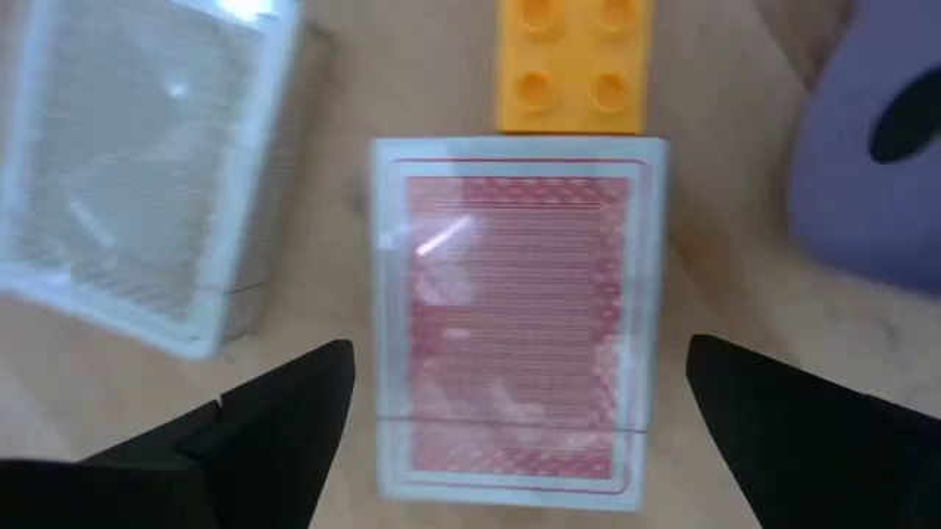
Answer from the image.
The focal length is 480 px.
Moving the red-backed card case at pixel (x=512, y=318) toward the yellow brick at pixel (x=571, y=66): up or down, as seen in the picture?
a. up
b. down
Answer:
a. up
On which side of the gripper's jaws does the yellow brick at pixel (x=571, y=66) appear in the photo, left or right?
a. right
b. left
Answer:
a. right
